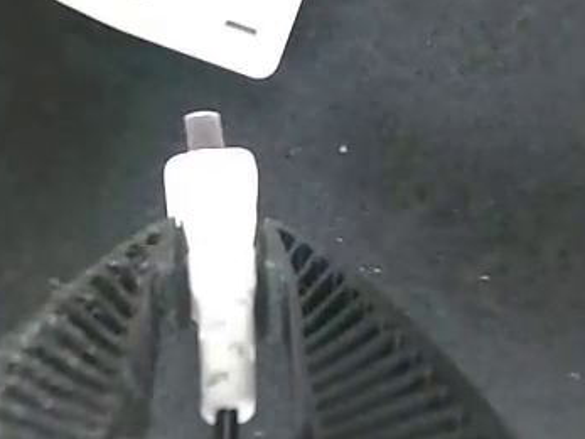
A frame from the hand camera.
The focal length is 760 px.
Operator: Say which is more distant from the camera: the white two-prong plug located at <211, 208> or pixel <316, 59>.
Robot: Pixel <316, 59>.
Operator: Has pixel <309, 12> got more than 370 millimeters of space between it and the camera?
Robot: No.
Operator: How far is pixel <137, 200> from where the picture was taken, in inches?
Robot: 7.2 inches.
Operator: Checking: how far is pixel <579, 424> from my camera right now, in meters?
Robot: 0.212 meters.
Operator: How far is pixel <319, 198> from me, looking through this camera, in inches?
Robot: 7.2 inches.
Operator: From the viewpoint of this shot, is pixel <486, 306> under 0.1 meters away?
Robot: No.
